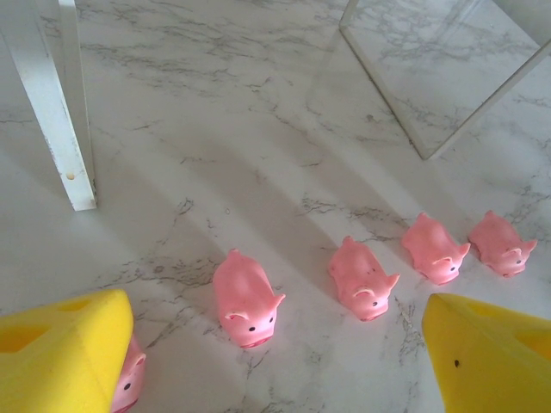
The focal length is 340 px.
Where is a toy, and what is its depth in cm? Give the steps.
Location: (364, 286)
Edge pixels: (333, 256), (387, 304)
Apparent size = √((387 − 333)² + (304 − 256)²) = 72 px
Real size ≈ 4.2 cm
Depth = focal length × real size ÷ apparent size = 340 × 4.2 ÷ 72 = 19.8 cm
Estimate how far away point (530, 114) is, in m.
0.424
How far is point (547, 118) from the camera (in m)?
0.430
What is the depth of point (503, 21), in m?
0.579
